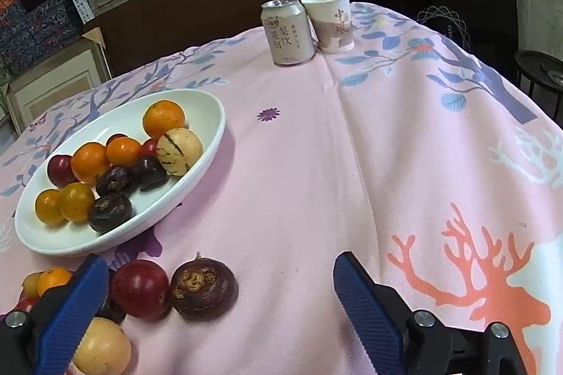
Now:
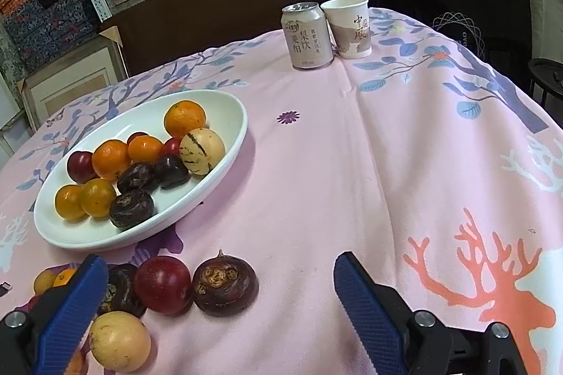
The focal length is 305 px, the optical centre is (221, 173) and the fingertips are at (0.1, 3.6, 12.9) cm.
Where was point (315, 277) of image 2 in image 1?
[296, 278]
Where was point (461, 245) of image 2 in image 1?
[449, 242]
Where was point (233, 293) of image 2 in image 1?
[212, 297]
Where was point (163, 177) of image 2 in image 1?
[142, 179]
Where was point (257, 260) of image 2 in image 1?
[236, 262]
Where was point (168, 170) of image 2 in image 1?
[145, 172]
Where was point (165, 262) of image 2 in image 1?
[141, 266]
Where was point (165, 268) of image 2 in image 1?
[141, 272]
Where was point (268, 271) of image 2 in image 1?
[248, 273]
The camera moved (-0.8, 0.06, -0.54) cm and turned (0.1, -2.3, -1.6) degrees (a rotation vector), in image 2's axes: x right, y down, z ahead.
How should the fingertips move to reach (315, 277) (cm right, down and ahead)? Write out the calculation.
Match in image 1: (296, 278)
Lens distortion: small
With the camera's turn undone = (296, 278) rotated by (-0.1, 2.3, 1.6) degrees = (306, 282)
Parallax in x = 306 - 315 = -9 px, too small to triangulate
Depth ≈ 17.9 cm
Right of the camera ≈ 5.9 cm
Down from the camera ≈ 6.6 cm
Offset = (right, down, depth) - fingertips = (5.9, 6.6, 17.9) - (0.1, 3.6, 12.9) = (5.8, 3.0, 5.0) cm
Would the fingertips close on that exact spot? no
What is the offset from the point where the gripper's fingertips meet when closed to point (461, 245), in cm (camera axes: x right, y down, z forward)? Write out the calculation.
Match in image 1: (449, 242)
Lens distortion: too large to triangulate
Depth ≈ 14.1 cm
Right of the camera ≈ 14.8 cm
Down from the camera ≈ 4.5 cm
Offset = (right, down, depth) - fingertips = (14.8, 4.5, 14.1) - (0.1, 3.6, 12.9) = (14.7, 0.9, 1.2) cm
Would the fingertips close on that exact spot? no
